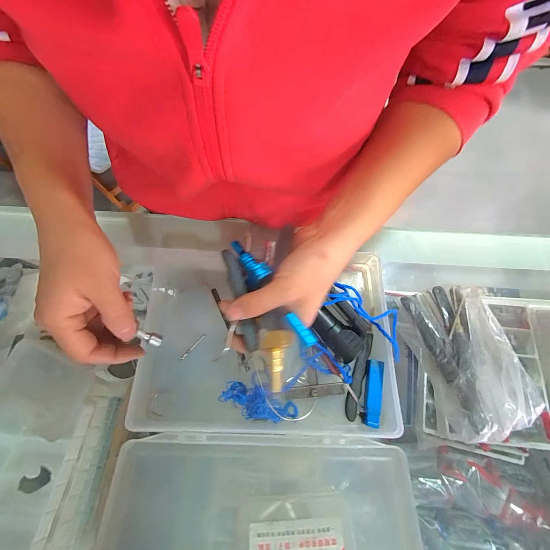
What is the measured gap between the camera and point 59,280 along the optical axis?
176mm

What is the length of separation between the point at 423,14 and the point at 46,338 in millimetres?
402

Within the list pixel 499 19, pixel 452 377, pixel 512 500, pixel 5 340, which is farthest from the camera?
pixel 5 340

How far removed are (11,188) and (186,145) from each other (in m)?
2.10

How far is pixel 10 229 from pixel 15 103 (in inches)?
14.19

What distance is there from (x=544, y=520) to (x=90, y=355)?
0.69 metres

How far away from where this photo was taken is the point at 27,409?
11.04 inches

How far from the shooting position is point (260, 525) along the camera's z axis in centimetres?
19.0

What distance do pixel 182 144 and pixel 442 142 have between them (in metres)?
0.20

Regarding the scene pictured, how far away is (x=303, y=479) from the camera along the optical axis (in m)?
0.42

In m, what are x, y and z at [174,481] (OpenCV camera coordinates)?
(-0.166, 0.340, 0.421)

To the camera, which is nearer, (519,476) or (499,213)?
(519,476)

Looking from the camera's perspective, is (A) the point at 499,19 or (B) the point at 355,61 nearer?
(B) the point at 355,61

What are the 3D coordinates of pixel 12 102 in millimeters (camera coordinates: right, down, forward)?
(-199, -131, 194)

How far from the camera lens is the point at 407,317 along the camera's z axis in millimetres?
272

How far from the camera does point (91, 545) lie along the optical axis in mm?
401

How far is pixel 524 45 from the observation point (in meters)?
0.18

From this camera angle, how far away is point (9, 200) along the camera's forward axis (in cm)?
147.9

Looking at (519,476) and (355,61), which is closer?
(355,61)

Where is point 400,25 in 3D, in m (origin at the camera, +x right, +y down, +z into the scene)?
(0.062, -0.123, 0.126)

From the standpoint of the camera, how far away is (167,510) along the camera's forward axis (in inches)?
16.47

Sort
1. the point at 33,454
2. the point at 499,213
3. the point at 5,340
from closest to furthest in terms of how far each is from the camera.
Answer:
the point at 33,454 < the point at 5,340 < the point at 499,213

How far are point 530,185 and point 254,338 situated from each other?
90.64 inches
